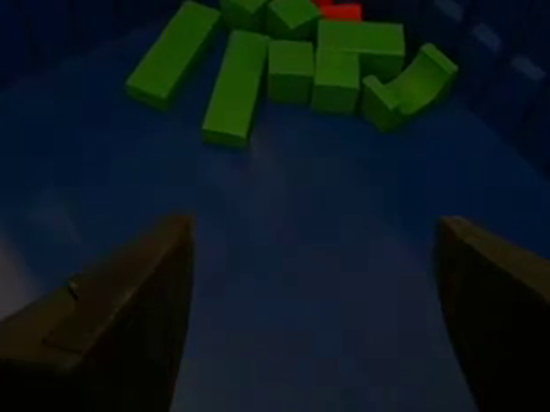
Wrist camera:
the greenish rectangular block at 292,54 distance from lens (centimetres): 39.2
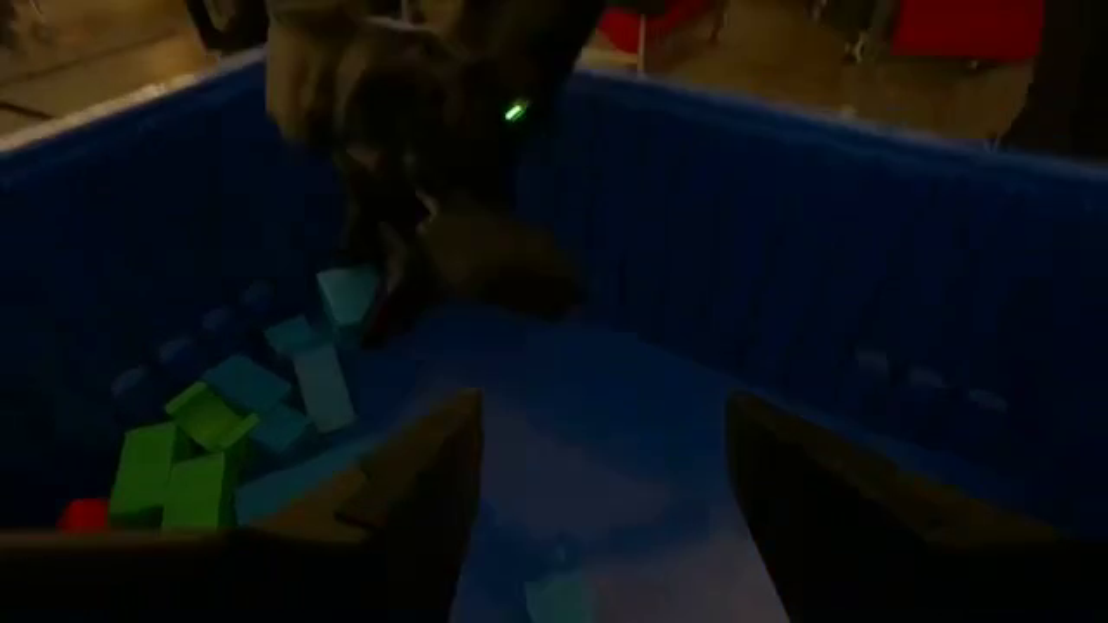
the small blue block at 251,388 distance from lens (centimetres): 37.2
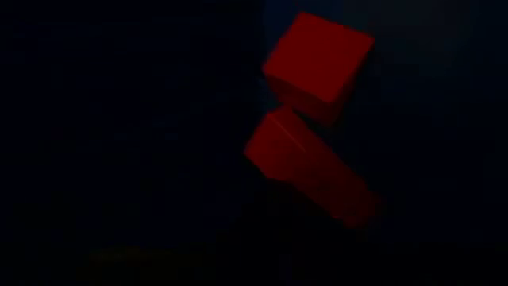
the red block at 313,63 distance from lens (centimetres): 8.5
